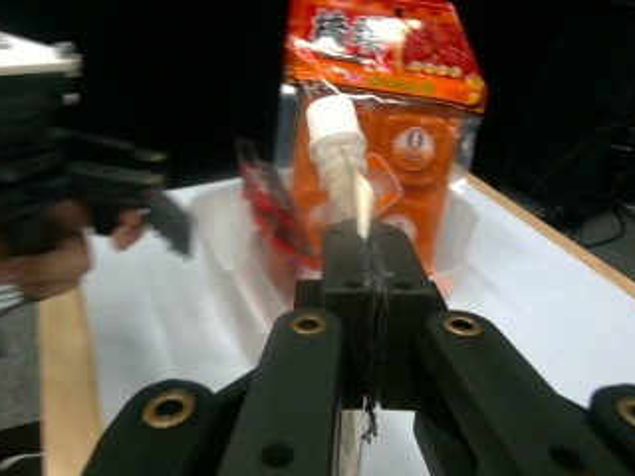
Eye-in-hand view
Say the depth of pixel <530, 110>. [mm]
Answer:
1470 millimeters
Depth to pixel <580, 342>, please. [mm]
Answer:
393 millimeters
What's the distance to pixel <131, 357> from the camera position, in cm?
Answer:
35.0 centimeters
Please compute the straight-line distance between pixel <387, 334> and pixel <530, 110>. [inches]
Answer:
64.1 inches
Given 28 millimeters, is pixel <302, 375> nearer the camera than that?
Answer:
no
